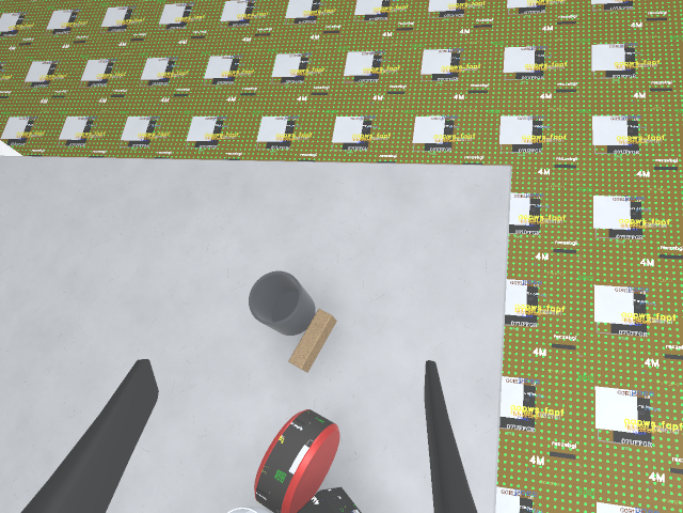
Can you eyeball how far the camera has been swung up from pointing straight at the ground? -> 25°
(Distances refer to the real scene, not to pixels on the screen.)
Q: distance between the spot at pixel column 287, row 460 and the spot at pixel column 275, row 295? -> 18.2 centimeters
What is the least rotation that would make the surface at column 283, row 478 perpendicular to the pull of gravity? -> 13°
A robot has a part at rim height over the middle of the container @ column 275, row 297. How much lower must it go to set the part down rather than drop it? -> 5.0 centimeters
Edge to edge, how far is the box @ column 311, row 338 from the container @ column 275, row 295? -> 0.7 centimeters
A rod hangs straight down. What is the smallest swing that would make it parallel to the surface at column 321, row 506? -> 89°
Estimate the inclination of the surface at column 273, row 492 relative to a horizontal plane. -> 34°
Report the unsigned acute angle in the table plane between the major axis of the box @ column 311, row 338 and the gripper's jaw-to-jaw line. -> 61°
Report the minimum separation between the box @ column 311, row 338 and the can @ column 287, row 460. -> 4.3 centimeters
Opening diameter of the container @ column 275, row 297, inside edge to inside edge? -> 4.7 centimeters
